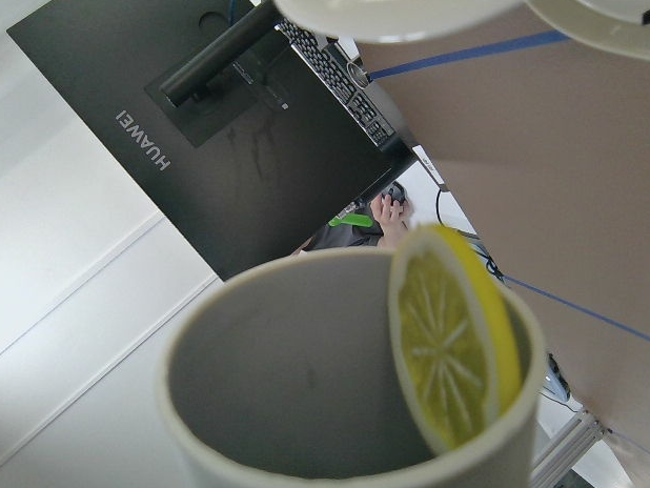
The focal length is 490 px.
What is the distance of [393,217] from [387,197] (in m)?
0.063

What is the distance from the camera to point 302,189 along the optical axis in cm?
73.9

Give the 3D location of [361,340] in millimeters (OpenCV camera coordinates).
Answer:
(11, 29, 146)

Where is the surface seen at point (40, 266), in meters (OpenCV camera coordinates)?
(-1.305, 0.104, 2.230)

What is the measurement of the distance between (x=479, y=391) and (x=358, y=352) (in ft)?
0.135

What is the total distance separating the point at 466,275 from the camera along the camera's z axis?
0.116 metres

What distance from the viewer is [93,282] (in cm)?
231.6

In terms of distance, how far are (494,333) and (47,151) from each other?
2466mm

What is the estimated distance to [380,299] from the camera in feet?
0.470

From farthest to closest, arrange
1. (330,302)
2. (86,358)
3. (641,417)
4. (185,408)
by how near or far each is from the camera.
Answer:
(86,358) > (641,417) > (330,302) > (185,408)

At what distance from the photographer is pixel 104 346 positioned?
238.1cm

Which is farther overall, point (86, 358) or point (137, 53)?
point (86, 358)

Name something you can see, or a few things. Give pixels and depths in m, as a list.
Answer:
- cup (304, 414): 0.147 m
- lemon (445, 341): 0.125 m

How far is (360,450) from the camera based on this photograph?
0.511ft

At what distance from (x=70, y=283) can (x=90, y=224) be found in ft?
0.963

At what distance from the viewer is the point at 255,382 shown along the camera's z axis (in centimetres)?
13.8

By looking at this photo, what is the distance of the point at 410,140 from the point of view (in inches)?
32.09

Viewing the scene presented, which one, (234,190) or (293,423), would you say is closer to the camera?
(293,423)
